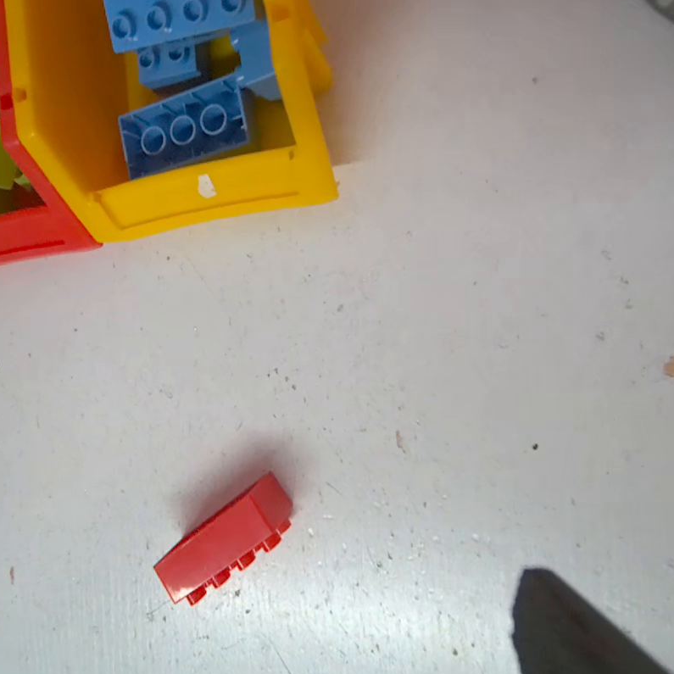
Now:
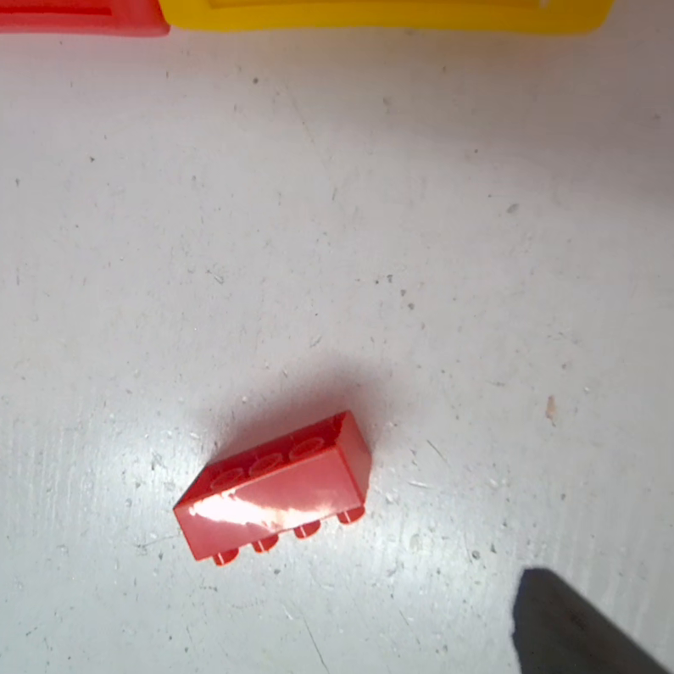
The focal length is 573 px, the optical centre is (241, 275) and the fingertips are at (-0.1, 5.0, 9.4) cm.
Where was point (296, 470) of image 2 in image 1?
[234, 520]
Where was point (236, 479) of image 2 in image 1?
[197, 538]
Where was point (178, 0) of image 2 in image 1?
[100, 229]
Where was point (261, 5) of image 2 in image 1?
[149, 222]
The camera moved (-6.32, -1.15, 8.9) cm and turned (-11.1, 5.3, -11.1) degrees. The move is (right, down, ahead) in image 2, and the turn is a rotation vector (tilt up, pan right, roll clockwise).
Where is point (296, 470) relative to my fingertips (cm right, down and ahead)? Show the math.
In image 1: (234, 520)
Lens distortion: small
Without the rotation = (234, 520) rotated by (11.1, -5.3, 11.1) degrees = (149, 389)
Shift in x = 149 - 296 = -147 px
Pixels from centre = 149 - 241 = -92 px
Depth = (focal length * move right - pixels from centre * move ahead) / shift = (573 * (-6.32) - (-92) * 8.9) / (-147) = (-3621.36 - (-818.8)) / (-147) = -2802.56 / (-147) = 19.1 cm
Right of the camera: about 1.8 cm
Down from the camera: about 6.1 cm
From the fingertips = (right, down, depth) - fingertips = (1.8, 6.1, 19.1) - (-0.1, 5.0, 9.4) = (1.9, 1.1, 9.7) cm
Between the fingers? no
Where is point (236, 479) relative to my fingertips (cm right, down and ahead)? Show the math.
In image 1: (197, 538)
Lens distortion: small
Without the rotation = (197, 538) rotated by (11.1, -5.3, 11.1) degrees = (111, 399)
Shift in x = 111 - 236 = -125 px
Pixels from centre = 111 - 241 = -130 px
Depth = (focal length * move right - pixels from centre * move ahead) / shift = (573 * (-6.32) - (-130) * 8.9) / (-125) = (-3621.36 - (-1157)) / (-125) = -2464.36 / (-125) = 19.7 cm
Right of the camera: about -0.2 cm
Down from the camera: about 6.6 cm
From the fingertips = (right, down, depth) - fingertips = (-0.2, 6.6, 19.7) - (-0.1, 5.0, 9.4) = (-0.1, 1.6, 10.3) cm
Between the fingers? no
